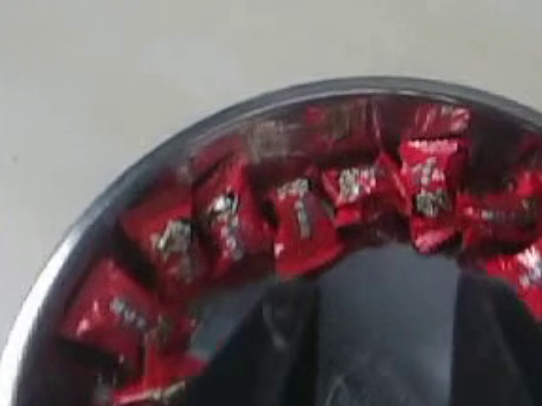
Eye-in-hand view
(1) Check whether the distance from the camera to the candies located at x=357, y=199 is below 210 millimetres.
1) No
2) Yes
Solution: 1)
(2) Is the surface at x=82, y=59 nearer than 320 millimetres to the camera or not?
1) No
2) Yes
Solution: 1)
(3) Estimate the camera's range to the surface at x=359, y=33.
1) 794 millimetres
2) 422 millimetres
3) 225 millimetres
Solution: 2)
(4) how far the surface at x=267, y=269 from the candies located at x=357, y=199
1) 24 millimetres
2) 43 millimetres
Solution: 2)
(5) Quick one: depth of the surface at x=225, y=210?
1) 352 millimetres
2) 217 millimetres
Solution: 1)
